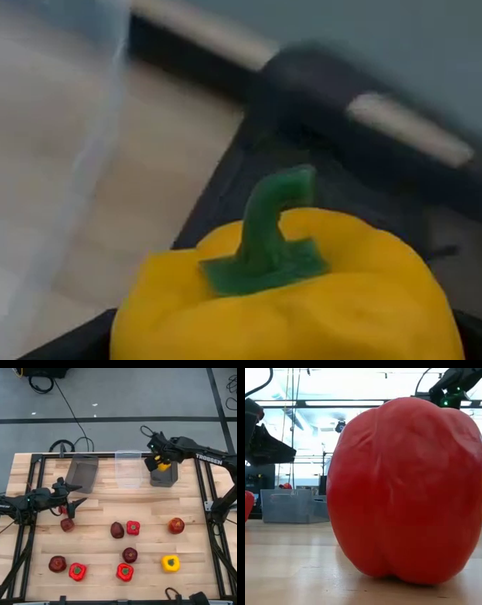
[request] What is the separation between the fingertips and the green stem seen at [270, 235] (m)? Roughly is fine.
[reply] Something like 0.03 m.
